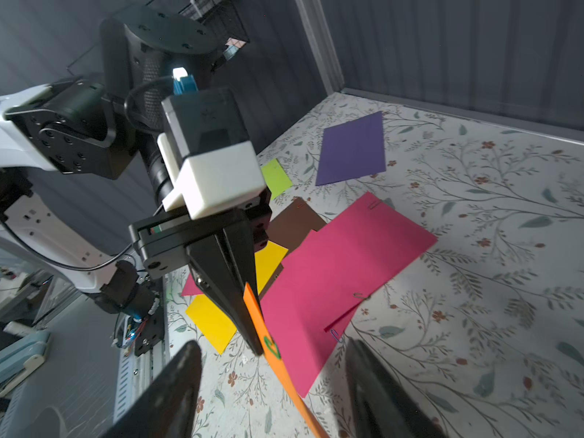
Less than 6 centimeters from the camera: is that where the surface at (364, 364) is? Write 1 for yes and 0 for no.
0
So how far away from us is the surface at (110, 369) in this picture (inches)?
roughly 20.0 inches
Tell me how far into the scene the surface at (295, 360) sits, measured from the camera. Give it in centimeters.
roughly 35.4 centimeters
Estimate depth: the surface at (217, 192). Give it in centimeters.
roughly 9.8 centimeters
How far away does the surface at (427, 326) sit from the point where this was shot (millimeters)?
roughly 311 millimeters
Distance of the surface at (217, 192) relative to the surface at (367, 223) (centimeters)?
roughly 37.5 centimeters
